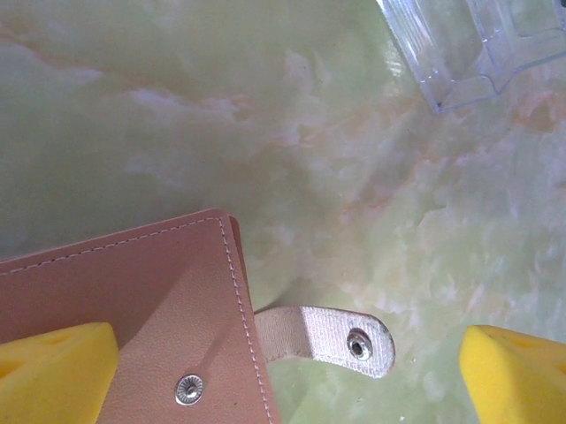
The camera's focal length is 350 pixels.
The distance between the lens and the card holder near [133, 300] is 9.8 cm.
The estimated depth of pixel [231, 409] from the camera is 11.4 cm.
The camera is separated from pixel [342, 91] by 15.3 cm.
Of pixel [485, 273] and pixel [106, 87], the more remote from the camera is pixel [485, 273].
